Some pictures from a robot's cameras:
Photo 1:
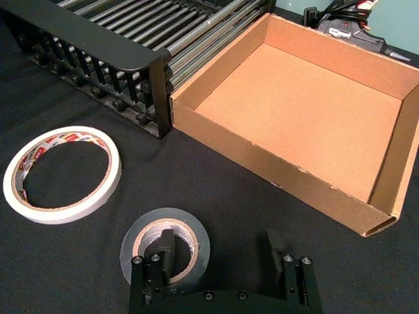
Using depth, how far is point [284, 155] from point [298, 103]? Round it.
8 centimeters.
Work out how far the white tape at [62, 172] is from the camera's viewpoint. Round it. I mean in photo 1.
23 centimeters.
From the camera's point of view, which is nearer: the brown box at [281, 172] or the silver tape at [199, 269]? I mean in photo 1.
The silver tape.
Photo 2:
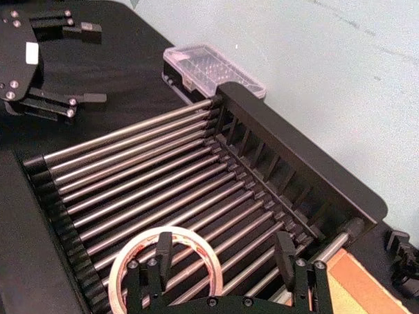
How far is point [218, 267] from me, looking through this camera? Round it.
24 centimeters.
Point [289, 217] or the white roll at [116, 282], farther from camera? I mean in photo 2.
Point [289, 217].
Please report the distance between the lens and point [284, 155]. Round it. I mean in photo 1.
25 centimeters.
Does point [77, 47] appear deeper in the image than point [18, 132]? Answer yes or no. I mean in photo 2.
Yes.
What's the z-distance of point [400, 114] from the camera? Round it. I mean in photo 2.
28 centimeters.
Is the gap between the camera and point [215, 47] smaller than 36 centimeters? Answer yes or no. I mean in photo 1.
Yes.
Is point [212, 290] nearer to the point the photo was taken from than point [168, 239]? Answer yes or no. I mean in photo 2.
No.
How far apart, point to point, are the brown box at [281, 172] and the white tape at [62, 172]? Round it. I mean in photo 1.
19 centimeters.
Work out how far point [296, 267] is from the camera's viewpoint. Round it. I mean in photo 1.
16 centimeters.
